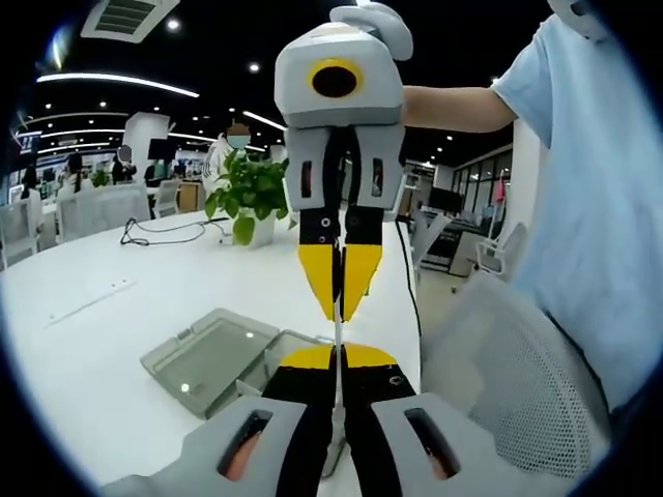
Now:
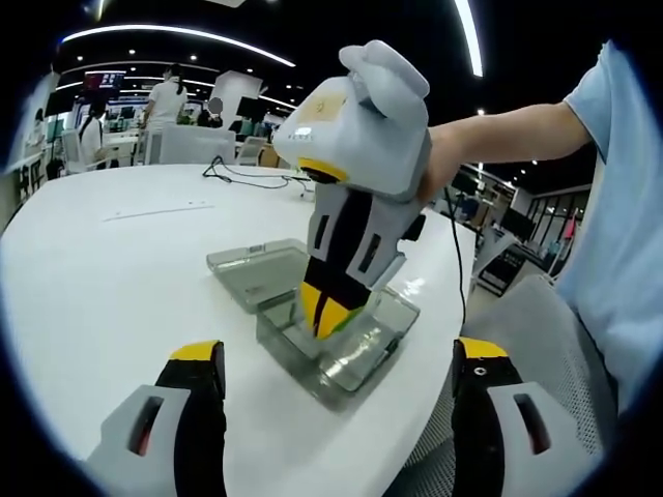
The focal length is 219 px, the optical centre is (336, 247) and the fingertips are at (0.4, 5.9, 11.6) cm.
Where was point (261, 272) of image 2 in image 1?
[197, 364]
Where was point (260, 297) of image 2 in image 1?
[206, 398]
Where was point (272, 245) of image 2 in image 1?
[200, 324]
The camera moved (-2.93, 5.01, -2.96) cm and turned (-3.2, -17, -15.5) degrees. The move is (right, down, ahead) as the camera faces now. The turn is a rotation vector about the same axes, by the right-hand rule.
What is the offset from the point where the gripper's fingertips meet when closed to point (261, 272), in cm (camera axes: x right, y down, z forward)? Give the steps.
In image 1: (197, 364)
Lens distortion: too large to triangulate
Estimated depth ≈ 26.4 cm
Right of the camera ≈ -9.5 cm
Down from the camera ≈ 3.2 cm
Offset = (right, down, depth) − fingertips = (-9.5, 3.2, 26.4) − (0.4, 5.9, 11.6) = (-9.9, -2.7, 14.8) cm
If I closed now, would that point be between the fingertips? no
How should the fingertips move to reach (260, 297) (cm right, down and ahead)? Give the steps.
In image 1: (206, 398)
Lens distortion: too large to triangulate
Estimated depth ≈ 21.9 cm
Right of the camera ≈ -8.1 cm
Down from the camera ≈ 5.4 cm
Offset = (right, down, depth) − fingertips = (-8.1, 5.4, 21.9) − (0.4, 5.9, 11.6) = (-8.5, -0.5, 10.3) cm
If I closed now, would that point be between the fingertips? no
